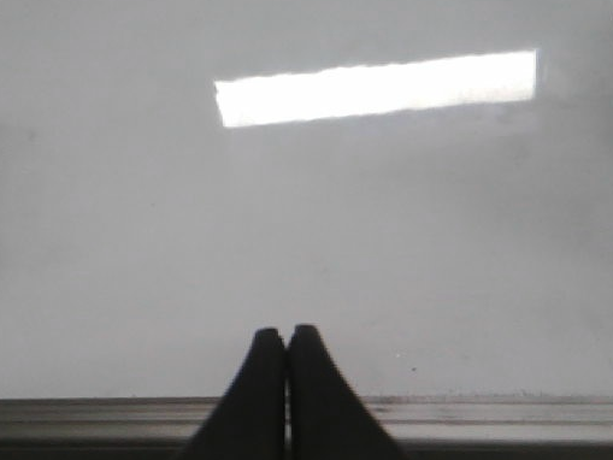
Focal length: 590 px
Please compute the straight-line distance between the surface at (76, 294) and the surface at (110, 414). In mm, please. 59 mm.
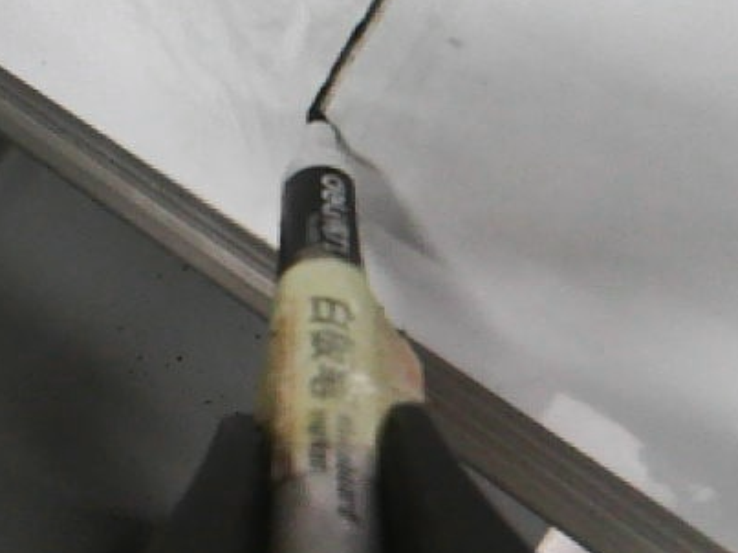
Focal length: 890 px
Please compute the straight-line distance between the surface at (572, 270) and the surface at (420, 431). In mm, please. 76 mm.
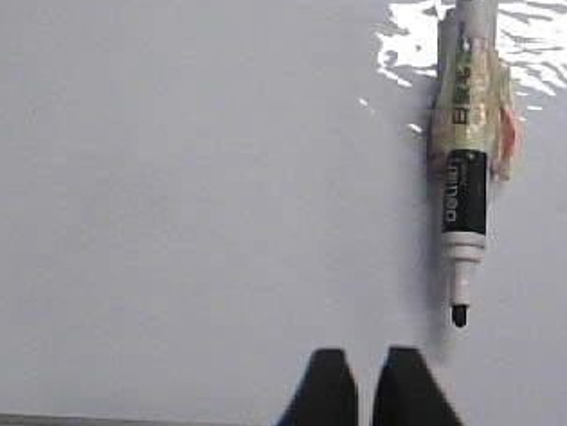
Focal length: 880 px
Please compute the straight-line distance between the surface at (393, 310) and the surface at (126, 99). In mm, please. 119 mm.
